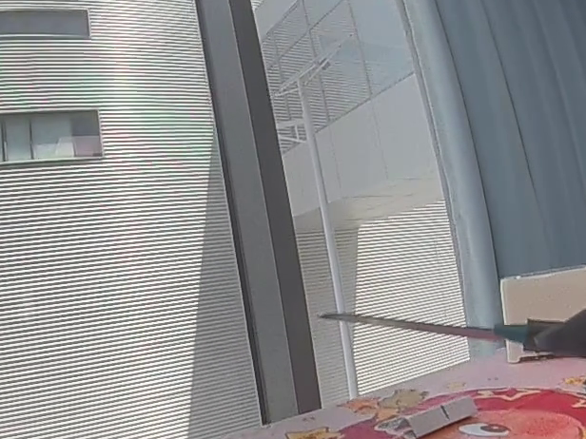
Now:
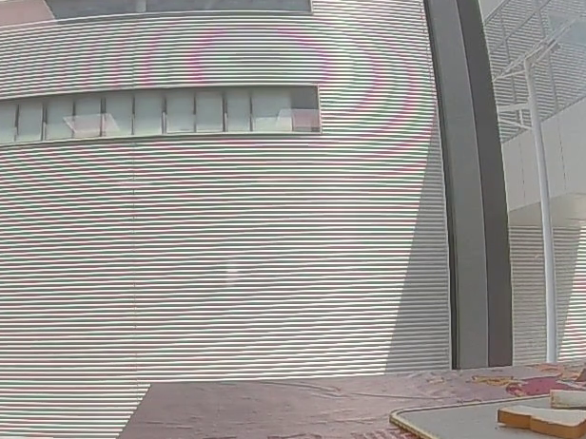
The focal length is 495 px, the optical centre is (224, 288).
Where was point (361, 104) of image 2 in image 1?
[142, 127]
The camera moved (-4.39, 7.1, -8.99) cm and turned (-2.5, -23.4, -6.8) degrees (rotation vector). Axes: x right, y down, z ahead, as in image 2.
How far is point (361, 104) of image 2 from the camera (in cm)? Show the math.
In image 1: (142, 127)
Lens distortion: too large to triangulate
Estimated depth ≈ 124.2 cm
